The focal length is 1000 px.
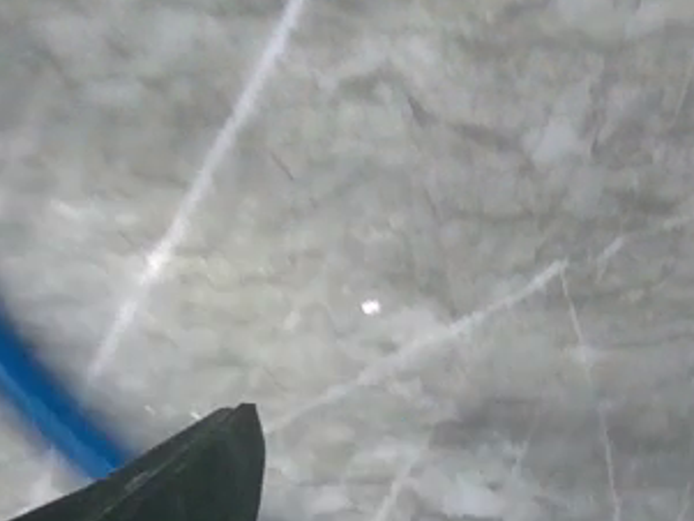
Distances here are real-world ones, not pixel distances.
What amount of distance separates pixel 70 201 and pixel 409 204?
0.079 m

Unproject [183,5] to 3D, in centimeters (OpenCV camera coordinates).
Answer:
(-3.7, -6.0, 24.7)

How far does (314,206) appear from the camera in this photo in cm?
24.1

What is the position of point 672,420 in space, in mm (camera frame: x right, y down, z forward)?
(77, 38, 227)

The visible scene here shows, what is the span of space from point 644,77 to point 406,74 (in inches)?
2.22

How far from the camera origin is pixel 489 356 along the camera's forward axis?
0.766ft

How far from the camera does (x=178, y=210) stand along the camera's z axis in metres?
0.245

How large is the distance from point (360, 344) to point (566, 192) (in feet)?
0.198

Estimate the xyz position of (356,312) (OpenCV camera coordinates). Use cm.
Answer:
(0.3, 1.2, 23.8)

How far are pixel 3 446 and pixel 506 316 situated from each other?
0.121 metres

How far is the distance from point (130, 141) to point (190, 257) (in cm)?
3.0

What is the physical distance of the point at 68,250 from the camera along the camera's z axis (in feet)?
0.813

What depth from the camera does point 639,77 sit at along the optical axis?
232 mm

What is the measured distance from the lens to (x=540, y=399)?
23.1cm

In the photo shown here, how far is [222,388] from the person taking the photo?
0.792ft

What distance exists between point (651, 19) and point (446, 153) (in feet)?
0.192

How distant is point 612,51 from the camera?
0.765 ft

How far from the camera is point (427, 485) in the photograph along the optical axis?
23.4 centimetres
